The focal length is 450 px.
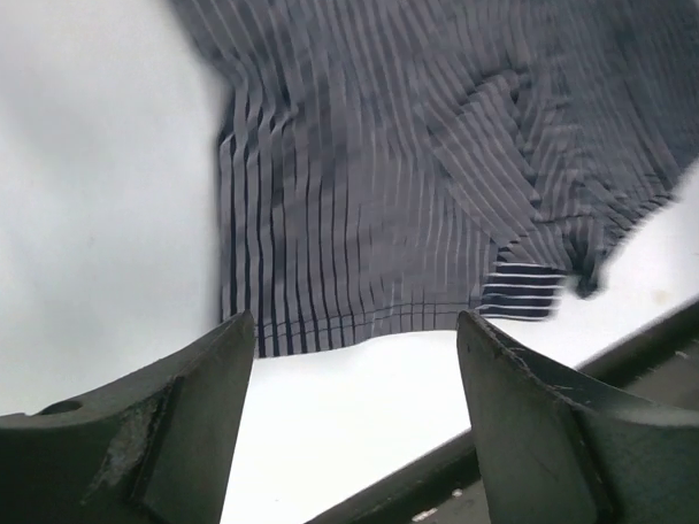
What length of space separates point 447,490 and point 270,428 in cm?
12.5

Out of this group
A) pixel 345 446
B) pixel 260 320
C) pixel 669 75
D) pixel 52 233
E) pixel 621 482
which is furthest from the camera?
pixel 669 75

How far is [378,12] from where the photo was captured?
0.22m

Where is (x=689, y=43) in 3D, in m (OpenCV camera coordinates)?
(0.227, -0.147, 0.295)

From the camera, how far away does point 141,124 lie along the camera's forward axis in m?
0.19

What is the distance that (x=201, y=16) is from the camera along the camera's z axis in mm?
191

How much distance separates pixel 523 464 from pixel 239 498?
185mm

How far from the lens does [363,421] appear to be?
0.25 metres

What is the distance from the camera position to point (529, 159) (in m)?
0.26

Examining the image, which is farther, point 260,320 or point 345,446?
point 345,446

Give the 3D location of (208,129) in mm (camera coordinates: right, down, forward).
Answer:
(-62, -58, 199)

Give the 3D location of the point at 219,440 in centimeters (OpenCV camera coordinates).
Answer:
(-3.2, 4.4, 11.0)

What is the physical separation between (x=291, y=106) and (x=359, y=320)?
111 mm

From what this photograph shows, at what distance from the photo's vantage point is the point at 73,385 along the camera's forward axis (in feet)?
0.64

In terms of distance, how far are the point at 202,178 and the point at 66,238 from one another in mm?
60

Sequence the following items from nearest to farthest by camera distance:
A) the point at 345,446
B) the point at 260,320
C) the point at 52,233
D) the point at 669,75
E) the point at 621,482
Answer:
the point at 621,482 → the point at 52,233 → the point at 260,320 → the point at 345,446 → the point at 669,75

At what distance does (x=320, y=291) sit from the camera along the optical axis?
0.23 metres

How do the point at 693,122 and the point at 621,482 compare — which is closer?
the point at 621,482

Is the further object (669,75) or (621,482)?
(669,75)

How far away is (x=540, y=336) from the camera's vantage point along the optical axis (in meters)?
0.28

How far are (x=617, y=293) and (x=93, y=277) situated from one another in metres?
0.32

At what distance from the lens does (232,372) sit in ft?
0.40

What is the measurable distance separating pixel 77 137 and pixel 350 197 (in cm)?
11.9
